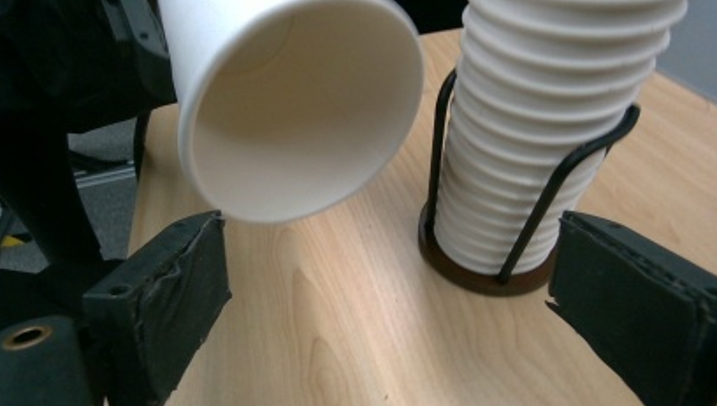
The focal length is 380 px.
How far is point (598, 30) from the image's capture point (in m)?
0.14

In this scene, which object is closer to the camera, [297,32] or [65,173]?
[297,32]

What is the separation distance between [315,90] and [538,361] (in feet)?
0.67

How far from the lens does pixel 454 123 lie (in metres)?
0.21

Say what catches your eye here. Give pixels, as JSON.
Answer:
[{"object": "wire holder", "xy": [536, 220]}]

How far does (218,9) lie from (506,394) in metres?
0.23

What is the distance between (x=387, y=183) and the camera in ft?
1.13

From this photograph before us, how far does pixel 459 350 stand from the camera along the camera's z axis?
237 mm

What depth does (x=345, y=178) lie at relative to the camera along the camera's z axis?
0.16 metres

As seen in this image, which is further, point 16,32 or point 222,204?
point 16,32

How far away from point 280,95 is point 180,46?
70 millimetres

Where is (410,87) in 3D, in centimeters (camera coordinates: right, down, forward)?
(1.8, -4.1, 13.6)

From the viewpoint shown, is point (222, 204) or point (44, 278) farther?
point (44, 278)

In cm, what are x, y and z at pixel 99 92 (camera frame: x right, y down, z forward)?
(-20.4, -8.7, 29.6)

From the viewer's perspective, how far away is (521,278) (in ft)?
0.84

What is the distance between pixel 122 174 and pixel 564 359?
4.333 feet

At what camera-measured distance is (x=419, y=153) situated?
0.37 m

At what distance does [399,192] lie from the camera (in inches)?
13.27
